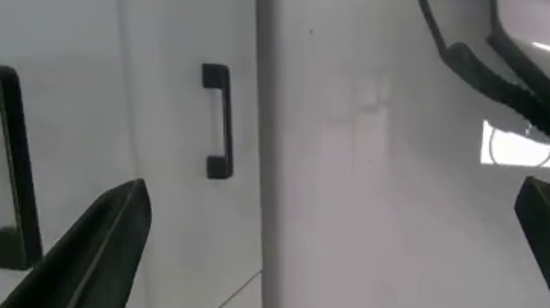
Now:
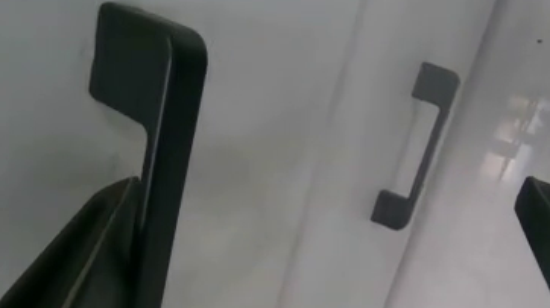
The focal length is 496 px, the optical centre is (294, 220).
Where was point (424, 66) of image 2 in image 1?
[204, 65]
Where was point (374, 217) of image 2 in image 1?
[209, 175]
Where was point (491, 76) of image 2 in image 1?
[292, 65]
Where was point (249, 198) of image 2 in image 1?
[87, 159]
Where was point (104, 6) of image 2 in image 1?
out of view
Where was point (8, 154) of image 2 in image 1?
out of view
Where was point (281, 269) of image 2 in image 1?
hidden
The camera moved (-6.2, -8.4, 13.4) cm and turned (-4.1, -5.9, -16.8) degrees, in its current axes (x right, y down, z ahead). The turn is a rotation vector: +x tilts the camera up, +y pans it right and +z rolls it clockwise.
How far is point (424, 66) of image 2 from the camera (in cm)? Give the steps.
Same point in image 1: (204, 65)
Lens distortion: small
Corrected for the turn = (204, 65) rotated by (4.1, 5.9, 16.8) degrees = (308, 15)
Parallax in x = 308 - 424 = -116 px
Pixels from centre = 308 - 294 = 14 px
Depth = (focal length * move right - pixels from centre * move ahead) / parallax = (496 * (-6.2) - 14 * 13.4) / (-116) = (-3075.2 - 187.6) / (-116) = -3262.8 / (-116) = 28.1 cm
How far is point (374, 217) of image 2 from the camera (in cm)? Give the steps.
Same point in image 1: (209, 175)
Lens distortion: small
Corrected for the turn = (209, 175) rotated by (4.1, 5.9, 16.8) degrees = (281, 125)
Parallax in x = 281 - 374 = -93 px
Pixels from centre = 281 - 294 = -13 px
Depth = (focal length * move right - pixels from centre * move ahead) / parallax = (496 * (-6.2) - (-13) * 13.4) / (-93) = (-3075.2 - (-174.2)) / (-93) = -2901 / (-93) = 31.2 cm
